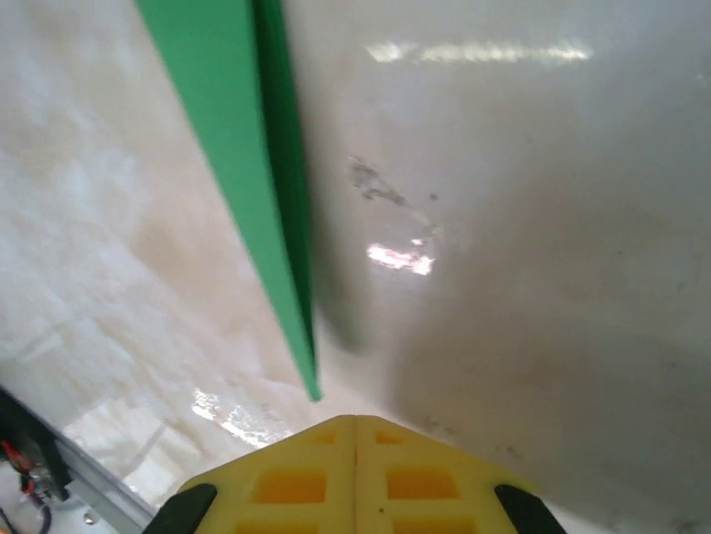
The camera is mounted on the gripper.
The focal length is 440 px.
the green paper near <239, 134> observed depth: 3.3 in.
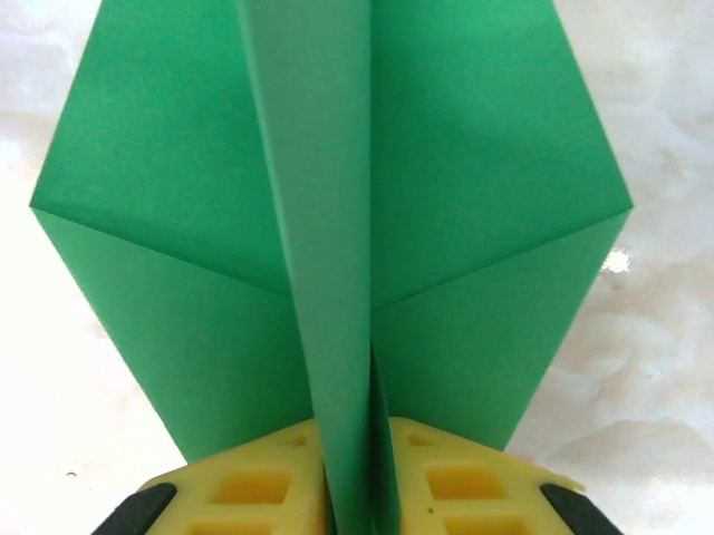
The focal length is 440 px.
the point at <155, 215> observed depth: 3.3 in.
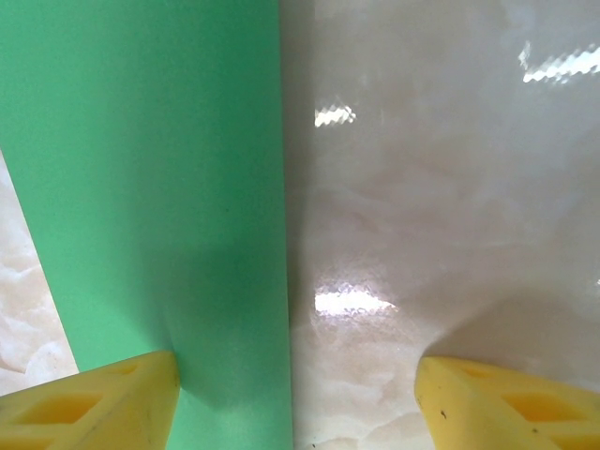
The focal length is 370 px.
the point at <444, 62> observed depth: 2.5 in.
